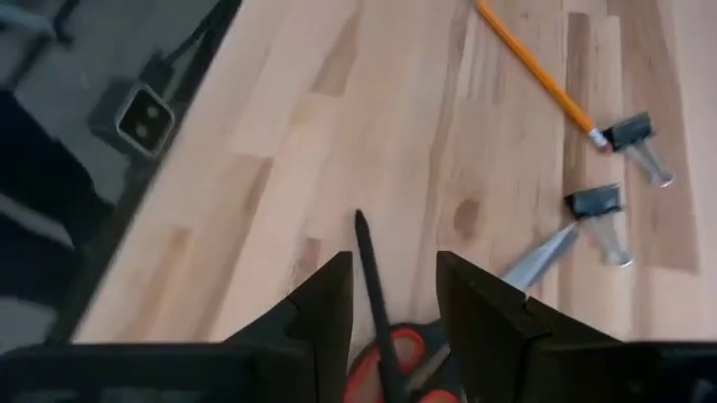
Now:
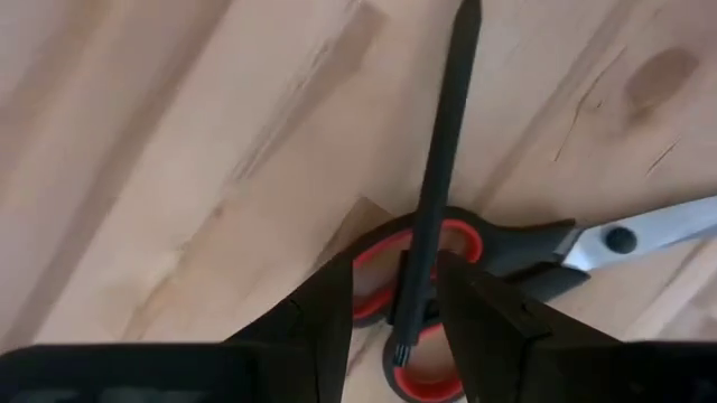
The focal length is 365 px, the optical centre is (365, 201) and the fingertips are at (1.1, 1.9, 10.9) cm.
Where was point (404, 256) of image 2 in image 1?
[379, 362]
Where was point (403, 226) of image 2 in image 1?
[373, 347]
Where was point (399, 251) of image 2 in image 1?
[376, 363]
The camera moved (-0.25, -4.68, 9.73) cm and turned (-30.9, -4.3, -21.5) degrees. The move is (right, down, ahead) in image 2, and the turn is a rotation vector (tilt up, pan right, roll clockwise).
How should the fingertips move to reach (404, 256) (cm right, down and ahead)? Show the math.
Match in image 1: (379, 362)
Lens distortion: small
Corrected for the turn = (379, 362) rotated by (30.9, 4.3, 21.5) degrees = (384, 159)
Parallax in y = 159 − 256 = -97 px
Pixels from centre = 159 − 201 = -42 px
Depth = (focal length × move down − pixels from centre × move ahead) ÷ parallax = (365 × (-4.68) − (-42) × 9.73) ÷ (-97) = (-1708.2 − (-408.66)) ÷ (-97) = -1299.54 ÷ (-97) = 13.4 cm
Right of the camera = (x − centre x) × depth ÷ focal length = (404 − 365) × 13.4 ÷ 365 = 1.4 cm
Down from the camera = (y − centre y) × depth ÷ focal length = (256 − 201) × 13.4 ÷ 365 = 2.0 cm
Offset = (right, down, depth) − fingertips = (1.4, 2.0, 13.4) − (1.1, 1.9, 10.9) = (0.3, 0.1, 2.5) cm
Would closing now pinch that exact spot? no
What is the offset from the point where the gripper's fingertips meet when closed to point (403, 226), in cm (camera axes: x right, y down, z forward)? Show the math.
Match in image 1: (373, 347)
Lens distortion: small
Corrected for the turn = (373, 347) rotated by (30.9, 4.3, 21.5) degrees = (384, 145)
Parallax in y = 145 − 226 = -81 px
Pixels from centre = 145 − 201 = -56 px
Depth = (focal length × move down − pixels from centre × move ahead) ÷ parallax = (365 × (-4.68) − (-56) × 9.73) ÷ (-81) = (-1708.2 − (-544.88)) ÷ (-81) = -1163.32 ÷ (-81) = 14.4 cm
Right of the camera = (x − centre x) × depth ÷ focal length = (403 − 365) × 14.4 ÷ 365 = 1.5 cm
Down from the camera = (y − centre y) × depth ÷ focal length = (226 − 201) × 14.4 ÷ 365 = 1.0 cm
Offset = (right, down, depth) − fingertips = (1.5, 1.0, 14.4) − (1.1, 1.9, 10.9) = (0.4, -0.9, 3.5) cm
Would closing now pinch that exact spot? no
